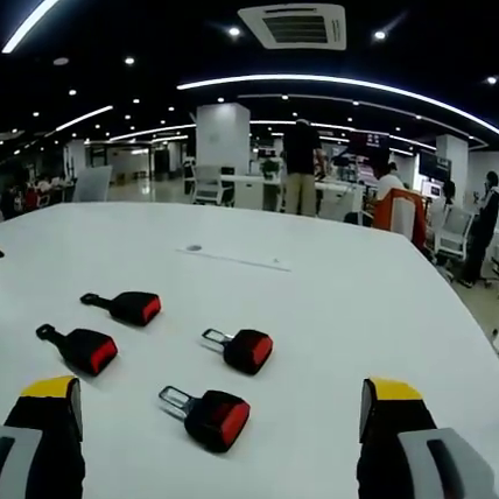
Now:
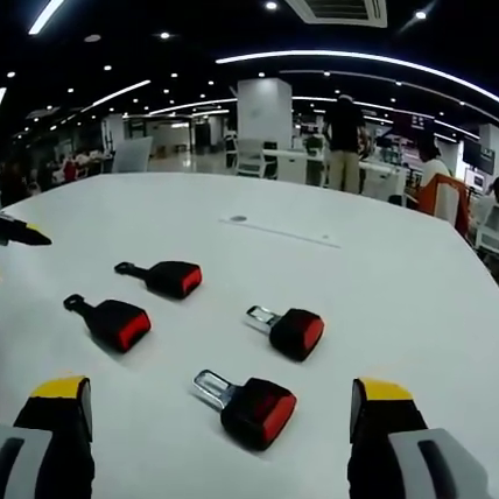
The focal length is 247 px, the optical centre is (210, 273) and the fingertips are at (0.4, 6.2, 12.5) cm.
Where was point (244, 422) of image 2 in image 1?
[204, 427]
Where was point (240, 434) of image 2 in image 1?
[203, 438]
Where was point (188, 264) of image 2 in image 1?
[148, 293]
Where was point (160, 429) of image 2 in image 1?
[133, 439]
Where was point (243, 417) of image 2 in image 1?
[203, 423]
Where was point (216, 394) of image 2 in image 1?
[179, 406]
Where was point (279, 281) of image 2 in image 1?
[234, 305]
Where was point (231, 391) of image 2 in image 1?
[192, 402]
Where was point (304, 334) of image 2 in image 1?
[253, 351]
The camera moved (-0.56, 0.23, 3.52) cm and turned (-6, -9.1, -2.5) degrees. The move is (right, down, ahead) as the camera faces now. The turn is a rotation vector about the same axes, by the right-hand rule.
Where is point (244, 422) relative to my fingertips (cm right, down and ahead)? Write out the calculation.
Same point in image 1: (204, 427)
Lens distortion: too large to triangulate
Estimated depth ≈ 15.6 cm
Right of the camera ≈ 2.4 cm
Down from the camera ≈ 10.9 cm
Offset = (right, down, depth) - fingertips = (2.4, 10.9, 15.6) - (0.4, 6.2, 12.5) = (2.0, 4.7, 3.1) cm
Between the fingers? no
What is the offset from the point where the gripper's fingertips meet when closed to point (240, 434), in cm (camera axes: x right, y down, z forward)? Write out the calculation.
Same point in image 1: (203, 438)
Lens distortion: too large to triangulate
Estimated depth ≈ 15.8 cm
Right of the camera ≈ 2.3 cm
Down from the camera ≈ 12.2 cm
Offset = (right, down, depth) - fingertips = (2.3, 12.2, 15.8) - (0.4, 6.2, 12.5) = (1.9, 6.0, 3.3) cm
Between the fingers? no
